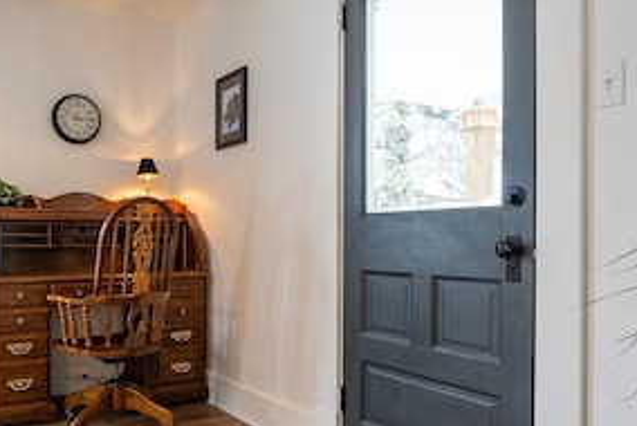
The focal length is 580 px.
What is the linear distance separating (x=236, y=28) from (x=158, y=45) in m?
0.82

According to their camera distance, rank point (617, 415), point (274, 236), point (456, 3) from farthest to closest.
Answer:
point (274, 236)
point (456, 3)
point (617, 415)

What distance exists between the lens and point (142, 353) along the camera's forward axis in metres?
2.58

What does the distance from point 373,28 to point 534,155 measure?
892 millimetres

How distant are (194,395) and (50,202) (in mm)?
1377

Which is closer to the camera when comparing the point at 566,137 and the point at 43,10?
the point at 566,137

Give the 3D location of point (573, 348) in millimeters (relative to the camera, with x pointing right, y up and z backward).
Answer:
(644, -367, -1722)

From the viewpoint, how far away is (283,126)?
2809 millimetres

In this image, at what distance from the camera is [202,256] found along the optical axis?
3.40 metres

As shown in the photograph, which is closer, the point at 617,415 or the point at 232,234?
the point at 617,415

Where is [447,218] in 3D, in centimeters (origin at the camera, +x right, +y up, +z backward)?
(39, -2, -206)

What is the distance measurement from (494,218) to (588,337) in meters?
0.42

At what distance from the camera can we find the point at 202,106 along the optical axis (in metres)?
3.49

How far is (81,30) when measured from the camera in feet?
11.3

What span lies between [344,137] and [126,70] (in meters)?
1.84

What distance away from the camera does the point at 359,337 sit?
93.8 inches

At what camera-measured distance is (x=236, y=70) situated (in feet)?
10.3

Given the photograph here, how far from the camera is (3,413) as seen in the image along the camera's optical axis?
100 inches

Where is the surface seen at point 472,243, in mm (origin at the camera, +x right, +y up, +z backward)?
(451, -101, -1983)

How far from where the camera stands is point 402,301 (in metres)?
2.22

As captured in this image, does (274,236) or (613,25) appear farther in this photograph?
(274,236)

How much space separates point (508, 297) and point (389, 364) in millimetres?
576

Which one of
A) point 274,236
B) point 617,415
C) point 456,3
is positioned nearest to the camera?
point 617,415
